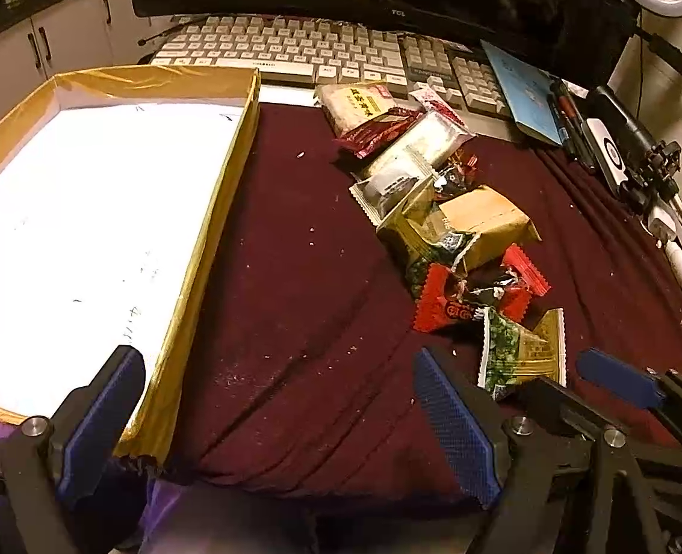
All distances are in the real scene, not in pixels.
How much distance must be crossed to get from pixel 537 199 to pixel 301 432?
278mm

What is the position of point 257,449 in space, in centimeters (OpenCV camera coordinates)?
(-3.4, 7.7, 14.9)

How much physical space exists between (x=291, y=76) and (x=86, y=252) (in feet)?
0.853

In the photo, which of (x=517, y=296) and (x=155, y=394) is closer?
(x=155, y=394)

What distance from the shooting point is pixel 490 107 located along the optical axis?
36.0 centimetres

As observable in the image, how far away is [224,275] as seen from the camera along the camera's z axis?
20.3cm

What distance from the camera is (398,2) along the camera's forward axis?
0.372 metres

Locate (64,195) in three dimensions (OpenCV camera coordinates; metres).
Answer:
(-0.201, -0.058, 0.213)

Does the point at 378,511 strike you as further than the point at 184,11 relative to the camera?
No

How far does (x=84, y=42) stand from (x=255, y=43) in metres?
1.136

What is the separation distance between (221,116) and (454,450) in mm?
313

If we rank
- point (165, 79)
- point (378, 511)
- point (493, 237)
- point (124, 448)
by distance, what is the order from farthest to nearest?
1. point (165, 79)
2. point (493, 237)
3. point (378, 511)
4. point (124, 448)

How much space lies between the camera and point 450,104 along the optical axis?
0.365m

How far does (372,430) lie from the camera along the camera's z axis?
164mm

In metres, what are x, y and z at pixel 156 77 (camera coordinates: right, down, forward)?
(-0.170, -0.190, 0.285)

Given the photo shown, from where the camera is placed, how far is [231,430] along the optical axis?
0.498ft

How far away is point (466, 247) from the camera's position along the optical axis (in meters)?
0.195

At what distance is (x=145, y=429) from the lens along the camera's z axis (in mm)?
112

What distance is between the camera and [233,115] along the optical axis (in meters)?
0.302

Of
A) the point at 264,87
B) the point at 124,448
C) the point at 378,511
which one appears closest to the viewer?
the point at 124,448

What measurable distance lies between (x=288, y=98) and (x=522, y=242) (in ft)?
0.822

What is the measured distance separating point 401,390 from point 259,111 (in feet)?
0.845
